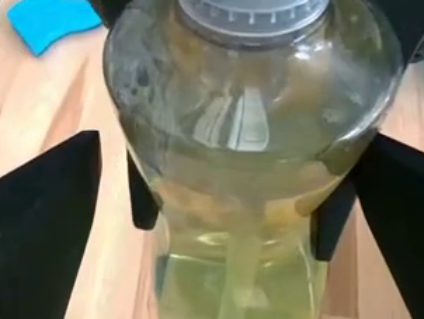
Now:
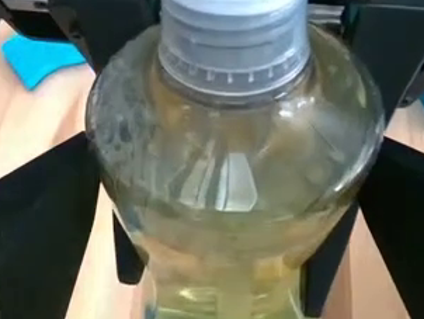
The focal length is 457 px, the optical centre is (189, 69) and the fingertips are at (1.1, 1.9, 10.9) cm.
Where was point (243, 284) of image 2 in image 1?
[254, 228]
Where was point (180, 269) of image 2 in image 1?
[193, 214]
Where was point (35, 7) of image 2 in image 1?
out of view
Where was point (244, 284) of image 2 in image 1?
[255, 228]
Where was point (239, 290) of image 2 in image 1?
[249, 234]
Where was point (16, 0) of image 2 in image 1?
out of view
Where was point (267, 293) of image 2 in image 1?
[277, 238]
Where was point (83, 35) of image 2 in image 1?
out of view
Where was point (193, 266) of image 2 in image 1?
[206, 210]
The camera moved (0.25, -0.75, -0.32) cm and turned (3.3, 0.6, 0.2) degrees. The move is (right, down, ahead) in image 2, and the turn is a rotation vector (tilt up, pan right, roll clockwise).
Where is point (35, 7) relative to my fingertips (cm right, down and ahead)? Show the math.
Match in image 1: out of view, so can't triangulate
Depth ≈ 14.7 cm
Right of the camera = (x - centre x) · depth / focal length = (35 - 189) · 14.7 / 457 = -5.0 cm
Down from the camera = (y - centre y) · depth / focal length = (7 - 69) · 14.7 / 457 = -2.0 cm
Offset = (right, down, depth) - fingertips = (-5.0, -2.0, 14.7) - (1.1, 1.9, 10.9) = (-6.1, -3.9, 3.8) cm
Between the fingers? no
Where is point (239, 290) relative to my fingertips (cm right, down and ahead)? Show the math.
Match in image 1: (249, 234)
Lens distortion: small
Without the rotation = (249, 234) rotated by (-3.3, -0.6, -0.2) degrees = (246, 264)
Shift in y = 264 - 290 = -26 px
Pixels from centre = 264 - 69 = 195 px
Depth = (focal length · move down - pixels from centre · move ahead) / shift = (457 · (-0.75) - 195 · (-0.32)) / (-26) = (-342.75 - (-62.4)) / (-26) = -280.35 / (-26) = 10.8 cm
Right of the camera = (x - centre x) · depth / focal length = (239 - 189) · 10.8 / 457 = 1.2 cm
Down from the camera = (y - centre y) · depth / focal length = (290 - 69) · 10.8 / 457 = 5.2 cm
Offset = (right, down, depth) - fingertips = (1.2, 5.2, 10.8) - (1.1, 1.9, 10.9) = (0.1, 3.3, -0.1) cm
Between the fingers? no
